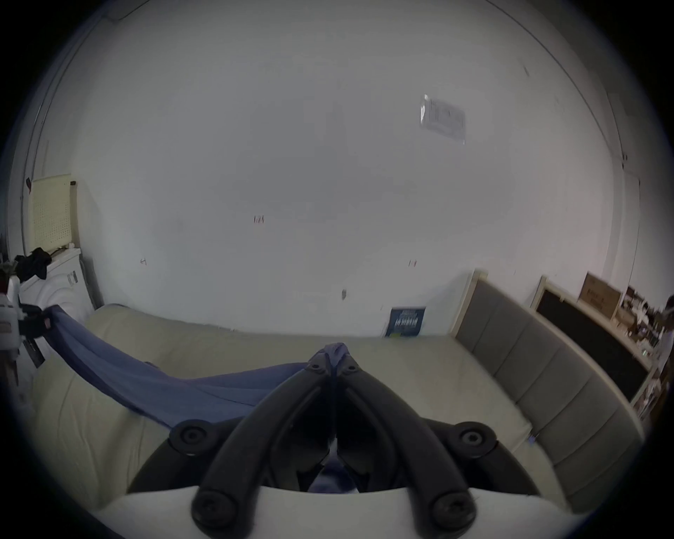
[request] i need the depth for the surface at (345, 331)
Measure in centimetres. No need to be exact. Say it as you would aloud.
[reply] eighty-six centimetres
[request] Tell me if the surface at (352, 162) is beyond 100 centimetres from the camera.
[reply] no
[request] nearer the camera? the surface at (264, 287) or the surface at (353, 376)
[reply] the surface at (353, 376)
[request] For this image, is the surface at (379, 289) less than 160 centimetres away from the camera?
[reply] yes
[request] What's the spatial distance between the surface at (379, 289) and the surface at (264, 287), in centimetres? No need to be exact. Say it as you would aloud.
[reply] forty-six centimetres
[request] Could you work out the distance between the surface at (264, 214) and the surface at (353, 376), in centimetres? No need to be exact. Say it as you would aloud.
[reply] sixty-eight centimetres
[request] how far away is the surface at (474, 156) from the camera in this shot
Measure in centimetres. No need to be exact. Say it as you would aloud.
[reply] sixty-three centimetres
